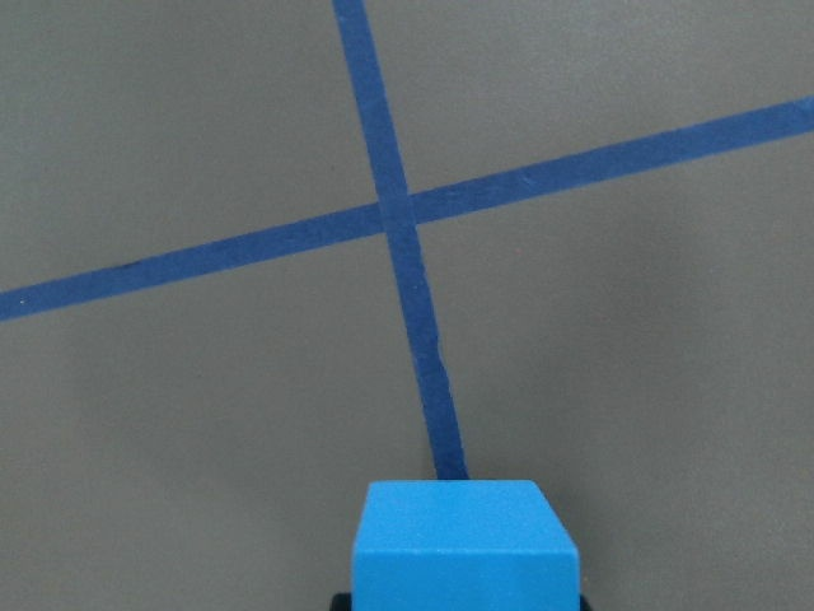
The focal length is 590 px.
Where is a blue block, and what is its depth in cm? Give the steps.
Pixel: (441, 546)
Edge pixels: (355, 545), (574, 545)
Size in pixels = 574 - 355 = 219 px
Physical size ≈ 4.5 cm
Depth = focal length × physical size / size in pixels = 590 × 4.5 / 219 = 12.1 cm
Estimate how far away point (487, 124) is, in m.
0.184
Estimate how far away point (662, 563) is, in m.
0.177
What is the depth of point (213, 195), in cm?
19.7
